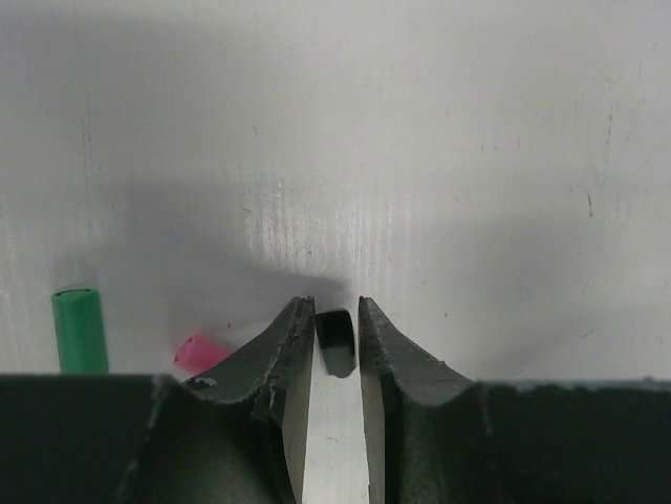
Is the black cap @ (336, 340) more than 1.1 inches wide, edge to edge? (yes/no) No.
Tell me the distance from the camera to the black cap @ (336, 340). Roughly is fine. 5 inches.
